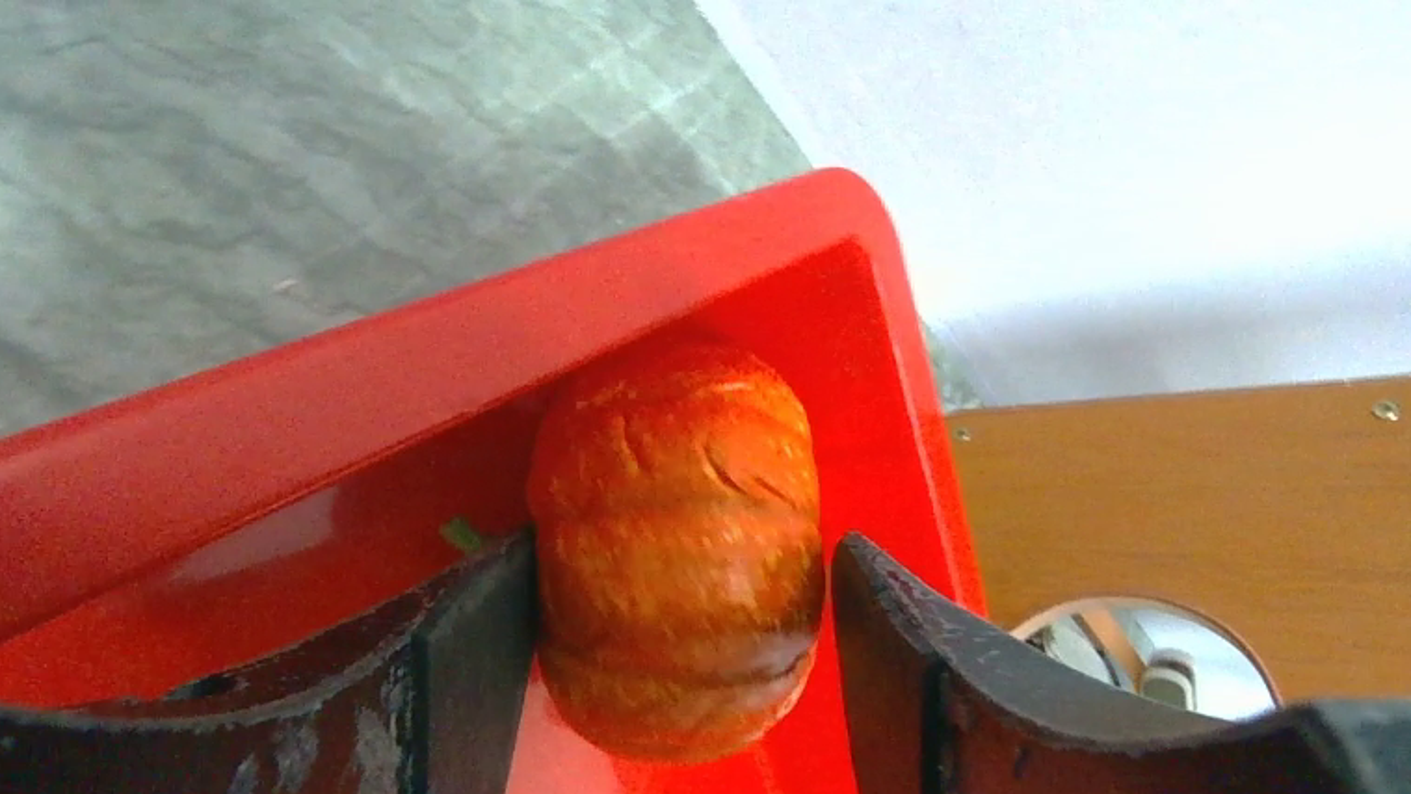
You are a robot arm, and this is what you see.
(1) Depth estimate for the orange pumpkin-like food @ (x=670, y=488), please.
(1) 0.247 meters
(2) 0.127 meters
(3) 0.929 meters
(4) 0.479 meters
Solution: 2
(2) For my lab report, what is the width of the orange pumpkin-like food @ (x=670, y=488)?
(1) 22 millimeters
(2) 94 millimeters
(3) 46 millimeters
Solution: 3
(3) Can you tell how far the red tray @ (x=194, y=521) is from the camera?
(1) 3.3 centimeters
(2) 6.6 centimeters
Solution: 2
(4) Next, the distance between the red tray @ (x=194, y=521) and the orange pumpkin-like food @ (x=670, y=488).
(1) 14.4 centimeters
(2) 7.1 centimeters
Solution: 2
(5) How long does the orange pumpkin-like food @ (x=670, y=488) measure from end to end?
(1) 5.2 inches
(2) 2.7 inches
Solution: 2
